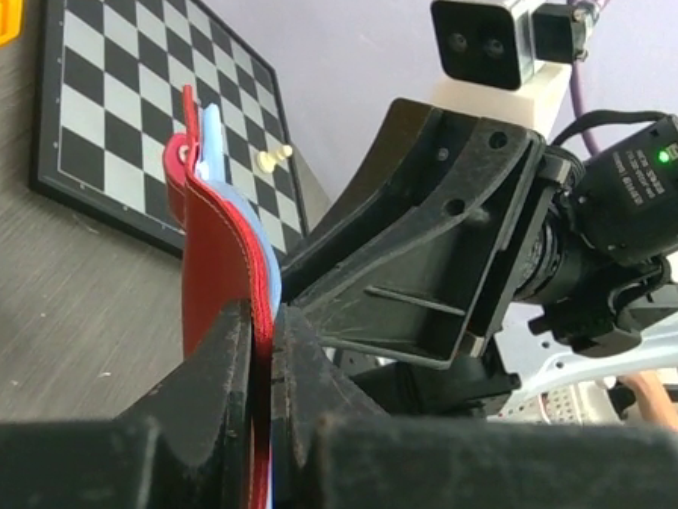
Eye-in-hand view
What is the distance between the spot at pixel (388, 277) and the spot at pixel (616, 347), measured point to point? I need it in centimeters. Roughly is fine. I get 20 centimeters.
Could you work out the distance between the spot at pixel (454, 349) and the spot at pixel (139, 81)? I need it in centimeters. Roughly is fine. 34 centimeters
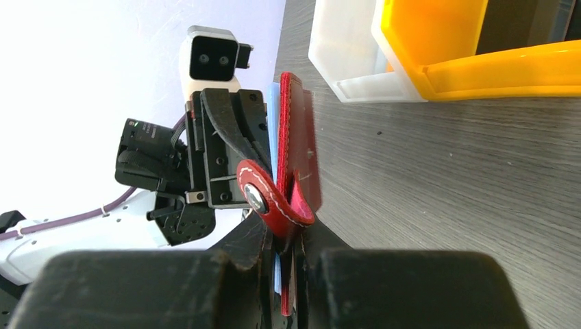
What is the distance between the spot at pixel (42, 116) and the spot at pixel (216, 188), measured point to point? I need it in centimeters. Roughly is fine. I get 61 centimeters.
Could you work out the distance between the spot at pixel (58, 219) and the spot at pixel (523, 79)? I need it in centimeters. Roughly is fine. 46 centimeters
